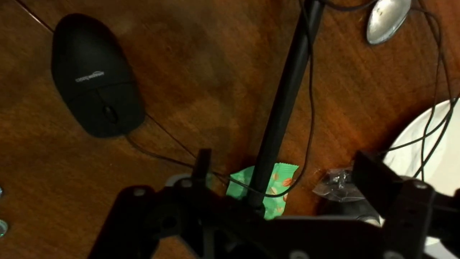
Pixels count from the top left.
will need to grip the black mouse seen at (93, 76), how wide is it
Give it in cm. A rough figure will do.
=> About 6 cm
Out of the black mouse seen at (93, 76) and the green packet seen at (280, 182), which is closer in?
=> The black mouse
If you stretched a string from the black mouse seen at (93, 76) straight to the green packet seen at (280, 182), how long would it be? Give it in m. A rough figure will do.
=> About 0.22 m
